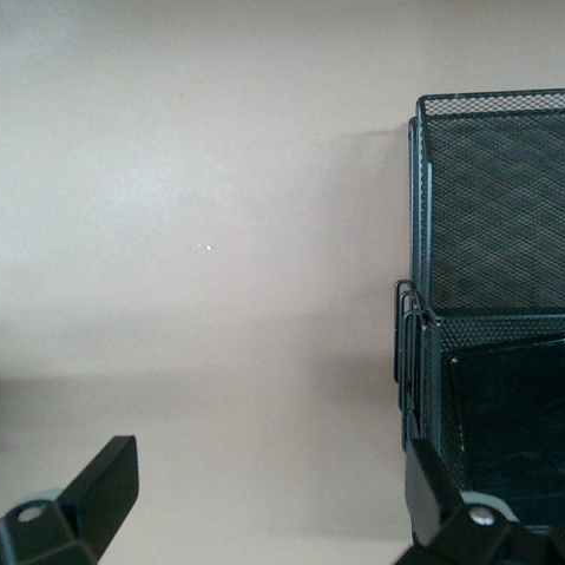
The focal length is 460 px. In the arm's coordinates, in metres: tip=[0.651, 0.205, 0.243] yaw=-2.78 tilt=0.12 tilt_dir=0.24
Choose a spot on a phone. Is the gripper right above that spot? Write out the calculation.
Phone: at (517, 388)
Where the gripper would land: (324, 323)
Gap right in the picture ≈ 0.118 m
Gap up in the picture ≈ -0.009 m
Picture right, in the arm's axes = (cos(yaw), sin(yaw)) = (cos(-2.78), sin(-2.78)) = (-0.935, -0.354)
Picture up, in the arm's axes = (-sin(yaw), cos(yaw)) = (0.354, -0.935)
Move = gap right × picture right + gap up × picture up = 0.118 × (-0.935, -0.354) + (-0.009) × (0.354, -0.935) = (-0.114, -0.033) m
New position = tip + move = (0.651, 0.205) + (-0.114, -0.033) = (0.537, 0.172) m
Length of the move = √((-0.114)² + (-0.033)²) = 0.119 m
Lined up (within 0.02 m)? 0.119 ≥ 0.02, so no
